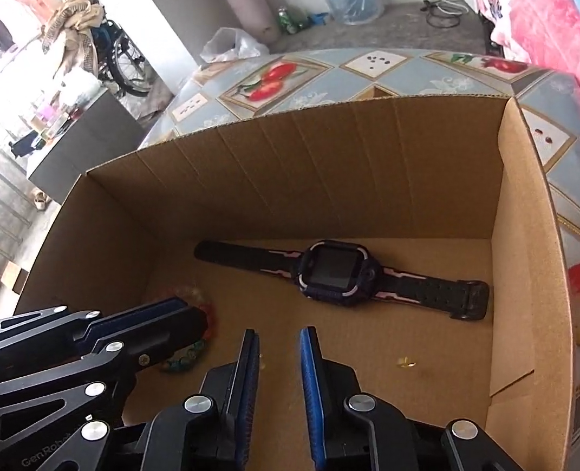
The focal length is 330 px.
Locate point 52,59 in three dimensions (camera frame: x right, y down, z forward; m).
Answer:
(-1.328, -1.036, 1.343)

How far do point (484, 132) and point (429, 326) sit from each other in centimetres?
11.0

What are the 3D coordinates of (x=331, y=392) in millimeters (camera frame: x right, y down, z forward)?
(11, 42, 82)

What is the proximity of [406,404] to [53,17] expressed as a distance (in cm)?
228.6

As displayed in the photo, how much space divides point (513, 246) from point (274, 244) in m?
0.17

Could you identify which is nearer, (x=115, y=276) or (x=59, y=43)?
(x=115, y=276)

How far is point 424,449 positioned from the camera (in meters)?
0.06

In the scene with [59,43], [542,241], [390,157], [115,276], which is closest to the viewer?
[542,241]

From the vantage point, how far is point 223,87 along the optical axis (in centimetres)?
46.0

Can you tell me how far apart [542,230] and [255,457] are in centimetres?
18.8

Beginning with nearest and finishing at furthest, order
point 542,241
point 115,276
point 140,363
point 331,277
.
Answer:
point 542,241 < point 140,363 < point 331,277 < point 115,276

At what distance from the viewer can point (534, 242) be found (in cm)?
8.9

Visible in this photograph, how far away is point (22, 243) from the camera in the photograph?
174.4cm

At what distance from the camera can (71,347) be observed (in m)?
0.13

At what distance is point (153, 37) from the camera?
4.567ft

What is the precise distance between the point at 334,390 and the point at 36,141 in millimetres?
1766

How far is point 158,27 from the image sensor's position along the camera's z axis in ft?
4.38

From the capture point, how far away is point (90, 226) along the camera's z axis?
23.1cm

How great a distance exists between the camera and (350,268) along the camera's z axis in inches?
7.85

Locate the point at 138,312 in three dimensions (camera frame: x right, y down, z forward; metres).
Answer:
(-0.069, 0.035, 0.139)

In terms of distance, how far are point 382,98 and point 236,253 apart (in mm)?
166

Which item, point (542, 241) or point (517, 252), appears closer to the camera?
point (542, 241)

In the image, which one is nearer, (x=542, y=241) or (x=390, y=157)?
(x=542, y=241)
